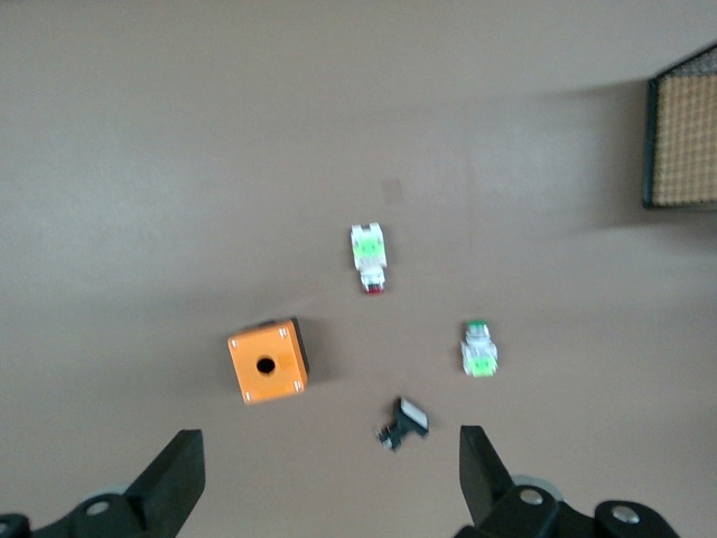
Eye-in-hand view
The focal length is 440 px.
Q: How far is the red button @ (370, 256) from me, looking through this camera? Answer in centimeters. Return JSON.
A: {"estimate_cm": 51.6}
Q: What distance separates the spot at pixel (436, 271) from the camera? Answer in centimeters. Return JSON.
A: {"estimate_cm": 54.3}
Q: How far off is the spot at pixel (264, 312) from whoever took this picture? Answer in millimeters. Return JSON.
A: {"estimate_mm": 548}
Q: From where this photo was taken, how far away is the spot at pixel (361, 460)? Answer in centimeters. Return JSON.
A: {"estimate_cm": 57.0}
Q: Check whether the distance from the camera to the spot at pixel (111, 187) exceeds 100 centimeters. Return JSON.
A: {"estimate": false}
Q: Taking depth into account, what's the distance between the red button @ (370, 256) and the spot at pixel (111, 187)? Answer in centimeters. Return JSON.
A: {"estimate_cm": 33.0}
